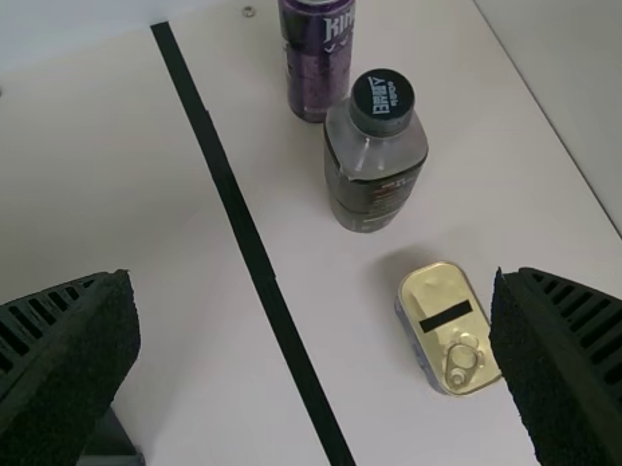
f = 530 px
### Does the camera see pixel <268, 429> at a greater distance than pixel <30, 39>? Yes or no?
No.

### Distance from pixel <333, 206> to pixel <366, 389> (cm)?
15.4

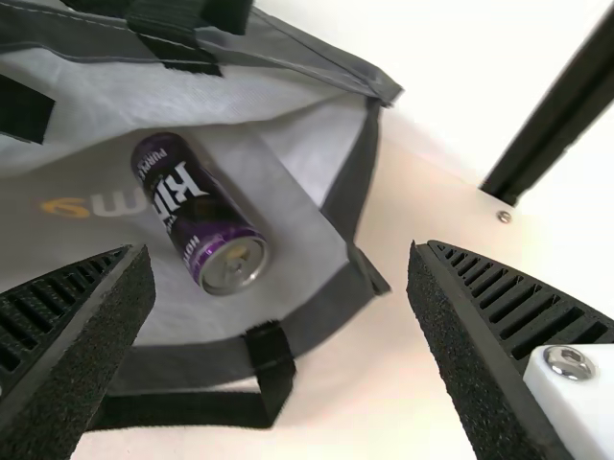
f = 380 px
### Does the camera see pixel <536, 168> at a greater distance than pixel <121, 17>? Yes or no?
Yes.

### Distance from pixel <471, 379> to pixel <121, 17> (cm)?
17.7

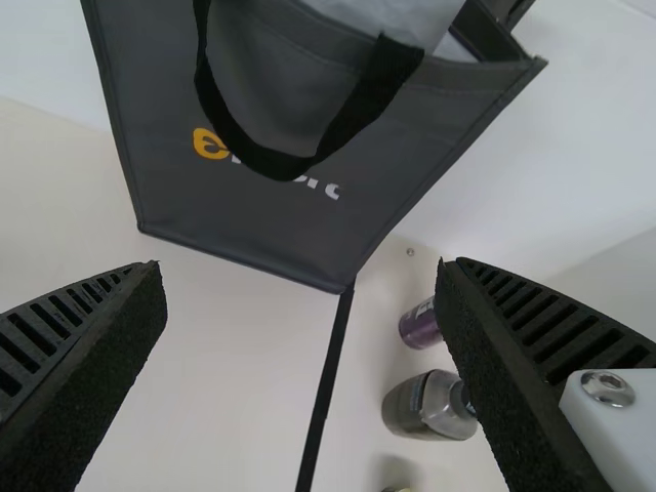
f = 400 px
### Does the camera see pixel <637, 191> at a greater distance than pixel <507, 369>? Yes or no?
Yes.

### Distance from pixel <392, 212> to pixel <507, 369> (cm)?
34.8

